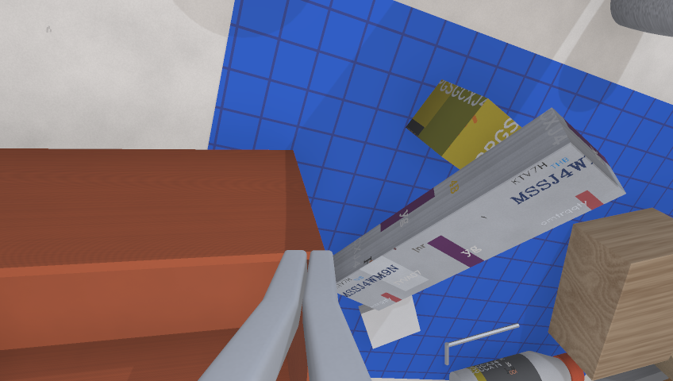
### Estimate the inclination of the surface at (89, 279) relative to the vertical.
90°

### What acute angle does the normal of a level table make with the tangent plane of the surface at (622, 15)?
8°

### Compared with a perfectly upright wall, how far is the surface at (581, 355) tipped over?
0°

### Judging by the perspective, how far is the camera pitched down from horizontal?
61°

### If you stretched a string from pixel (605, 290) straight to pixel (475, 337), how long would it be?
0.120 meters

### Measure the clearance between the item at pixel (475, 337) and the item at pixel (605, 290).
0.038 meters

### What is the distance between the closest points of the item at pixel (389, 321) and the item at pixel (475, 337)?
0.045 meters

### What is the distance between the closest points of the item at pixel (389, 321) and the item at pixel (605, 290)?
0.145 meters

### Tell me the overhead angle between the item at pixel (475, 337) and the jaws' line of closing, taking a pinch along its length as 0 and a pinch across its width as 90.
8°

